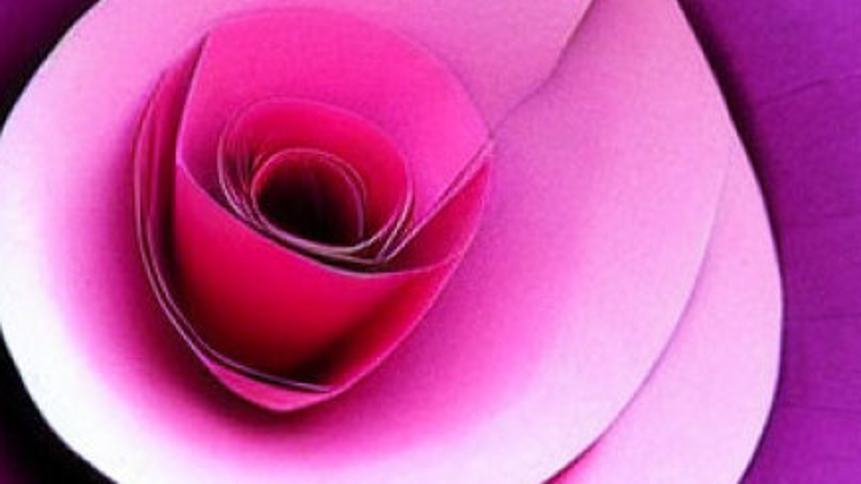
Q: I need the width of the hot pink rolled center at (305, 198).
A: roughly 28mm
